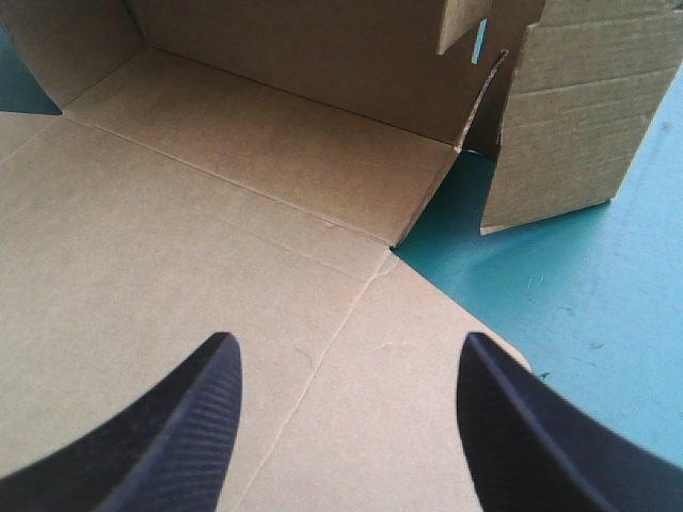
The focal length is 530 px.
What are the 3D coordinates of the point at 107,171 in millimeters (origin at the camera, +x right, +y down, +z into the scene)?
(-161, -42, 366)

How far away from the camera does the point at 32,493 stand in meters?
0.06

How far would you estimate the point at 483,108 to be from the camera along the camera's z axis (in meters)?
0.34

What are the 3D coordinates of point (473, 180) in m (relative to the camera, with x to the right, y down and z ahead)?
(0.088, -0.034, 0.351)

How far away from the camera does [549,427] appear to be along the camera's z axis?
0.08 m

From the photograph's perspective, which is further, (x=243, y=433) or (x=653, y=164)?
(x=653, y=164)

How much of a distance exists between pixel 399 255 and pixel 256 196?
0.10 m

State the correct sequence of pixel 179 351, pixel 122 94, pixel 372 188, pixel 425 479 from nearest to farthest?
pixel 425 479
pixel 179 351
pixel 372 188
pixel 122 94

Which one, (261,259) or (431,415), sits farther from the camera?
(261,259)

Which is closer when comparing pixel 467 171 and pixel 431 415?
pixel 431 415

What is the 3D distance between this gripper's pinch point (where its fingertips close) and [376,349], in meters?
0.16

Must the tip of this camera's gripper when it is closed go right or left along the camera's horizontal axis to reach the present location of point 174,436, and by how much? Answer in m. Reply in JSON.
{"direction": "left", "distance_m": 0.026}

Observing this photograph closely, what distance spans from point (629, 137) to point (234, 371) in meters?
0.27

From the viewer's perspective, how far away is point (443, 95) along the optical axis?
0.34 m

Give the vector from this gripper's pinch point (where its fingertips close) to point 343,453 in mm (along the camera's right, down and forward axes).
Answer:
(0, 72, 127)

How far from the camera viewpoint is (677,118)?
1.239ft

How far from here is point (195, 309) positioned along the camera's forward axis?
11.73 inches

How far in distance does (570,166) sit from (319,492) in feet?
0.70

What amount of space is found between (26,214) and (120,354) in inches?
5.12

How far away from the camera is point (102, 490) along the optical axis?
0.205 ft

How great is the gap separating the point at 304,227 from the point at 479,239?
0.11m

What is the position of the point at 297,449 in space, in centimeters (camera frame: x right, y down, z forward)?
(-2.1, 10.3, 25.1)

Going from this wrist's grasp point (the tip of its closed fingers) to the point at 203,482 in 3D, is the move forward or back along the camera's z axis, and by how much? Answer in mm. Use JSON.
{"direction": "back", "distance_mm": 27}

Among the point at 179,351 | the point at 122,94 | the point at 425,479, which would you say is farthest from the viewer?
the point at 122,94

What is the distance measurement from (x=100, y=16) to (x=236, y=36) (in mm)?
115

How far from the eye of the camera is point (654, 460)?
72 millimetres

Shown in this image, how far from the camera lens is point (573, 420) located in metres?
0.08
